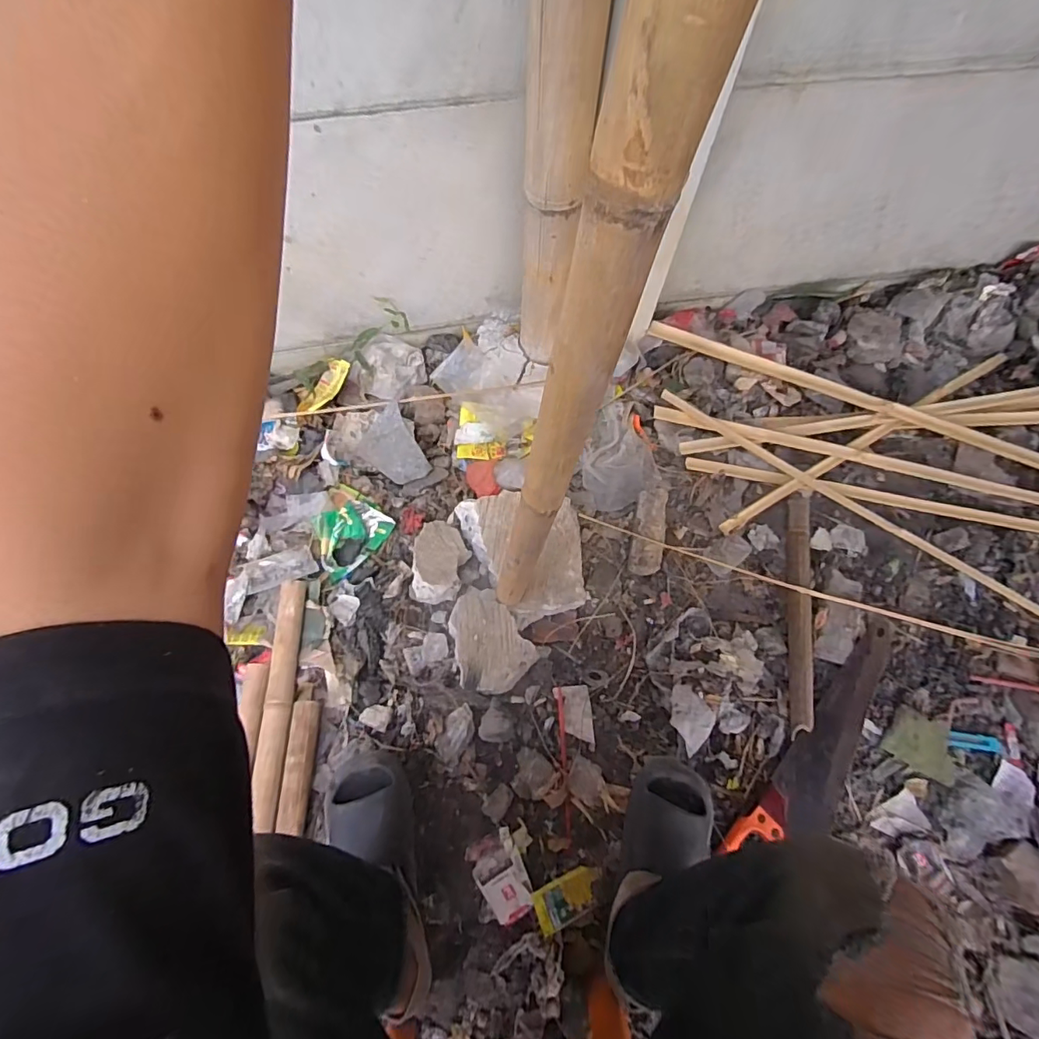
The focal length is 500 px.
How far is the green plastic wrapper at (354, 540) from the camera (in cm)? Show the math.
Edge pixels: (379, 509), (329, 580)
Real size ≈ 16.6 cm
Size in pixels = √((379 - 329)² + (580 - 509)²) = 87 px
Distance = focal length × real size / size in pixels = 500 × 16.6 / 87 = 95.4 cm
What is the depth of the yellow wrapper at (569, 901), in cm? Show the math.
Edge pixels: (535, 913), (598, 875)
Real size ≈ 10.5 cm
Size in pixels = √((598 - 535)² + (913 - 875)²) = 74 px
Distance = focal length × real size / size in pixels = 500 × 10.5 / 74 = 70.9 cm
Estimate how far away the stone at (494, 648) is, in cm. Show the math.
Edge pixels: (454, 604), (514, 686)
Real size ≈ 16.8 cm
Size in pixels = √((514 - 454)² + (686 - 604)²) = 102 px
Distance = focal length × real size / size in pixels = 500 × 16.8 / 102 = 82.4 cm
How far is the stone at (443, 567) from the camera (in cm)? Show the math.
Edge pixels: (438, 520), (438, 604)
Real size ≈ 14.6 cm
Size in pixels = 604 - 520 = 84 px
Distance = focal length × real size / size in pixels = 500 × 14.6 / 84 = 86.9 cm
